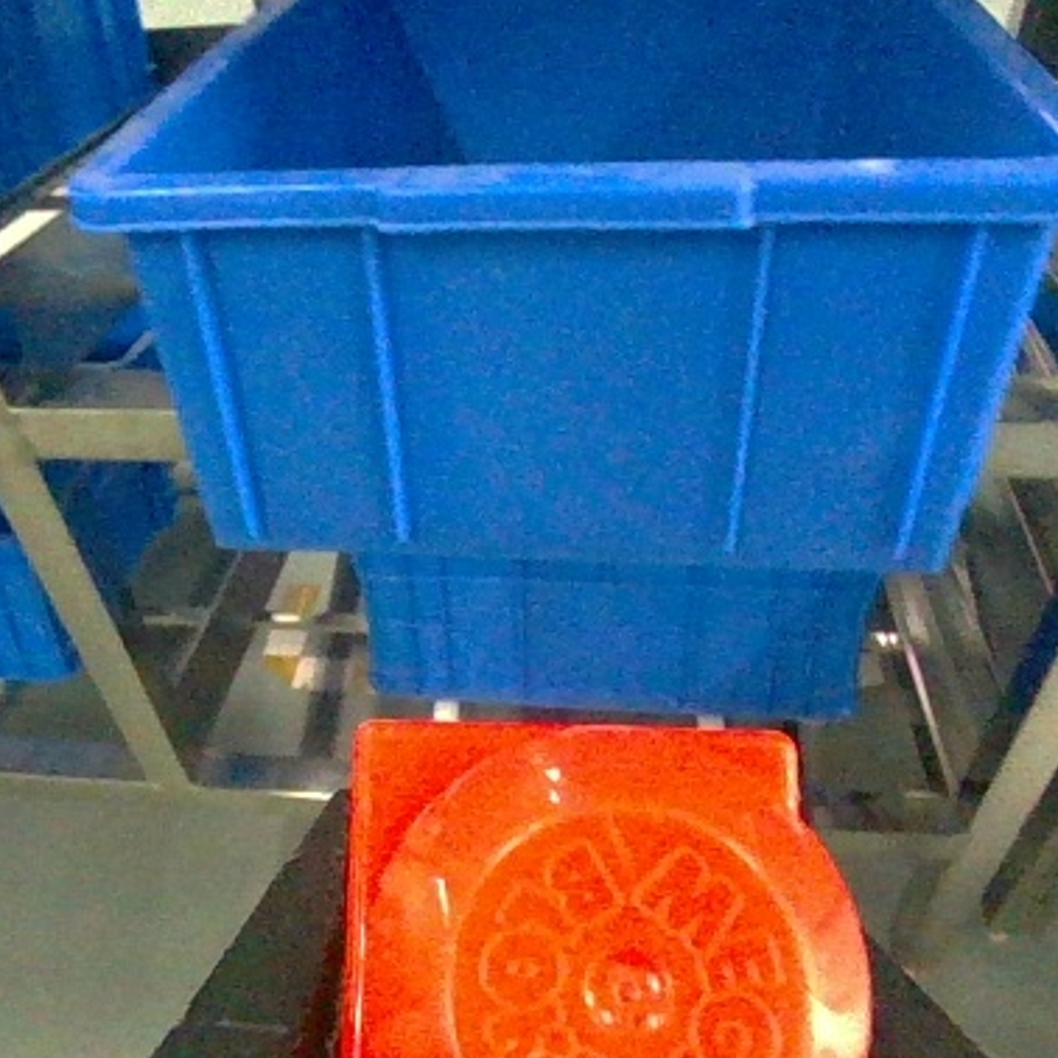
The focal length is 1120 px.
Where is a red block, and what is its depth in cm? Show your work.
Pixel: (594, 961)
Endpoints: (347, 969), (870, 982)
Span in pixels = √((870 − 347)² + (982 − 969)²) = 523 px
Actual span ≈ 3.2 cm
Distance = focal length × actual span ÷ span in pixels = 1120 × 3.2 ÷ 523 = 6.9 cm
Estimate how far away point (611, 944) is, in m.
0.067
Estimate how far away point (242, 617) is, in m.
1.098
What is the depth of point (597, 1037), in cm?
6.5
